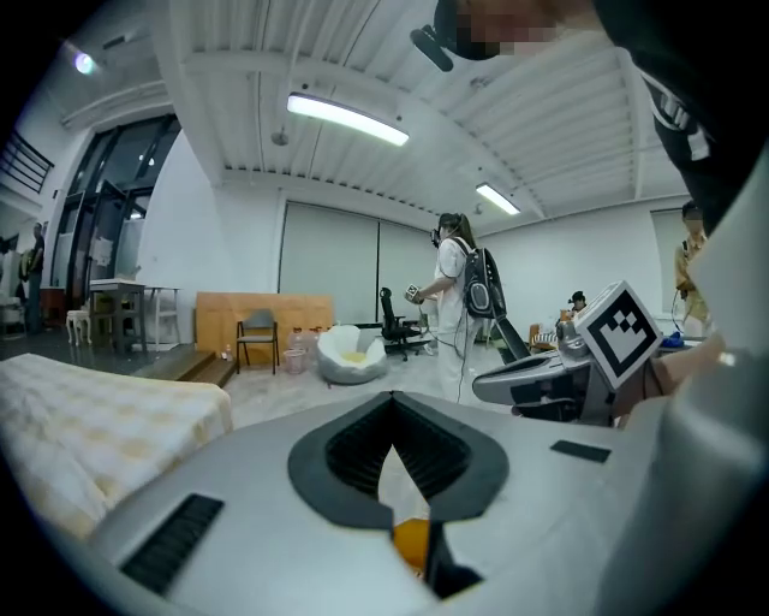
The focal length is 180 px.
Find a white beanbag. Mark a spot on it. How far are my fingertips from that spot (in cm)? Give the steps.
Where the fingertips would meet: pixel (399, 384), depth ≈ 11.0 cm
White beanbag: pixel (343, 365), depth ≈ 178.5 cm
Forward = object depth - fingertip depth = 178.5 - 11.0 = 167.5 cm
Right of the fingertips ≈ -46.4 cm
Down from the fingertips ≈ 61.2 cm
Straight-line distance = sqrt(forward^2 + right^2 + down^2) = sqrt(167.5^2 + (-46.4)^2 + 61.2^2) = 184.3 cm
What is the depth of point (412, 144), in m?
1.840
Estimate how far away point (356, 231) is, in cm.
320.8
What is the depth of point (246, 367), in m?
1.968
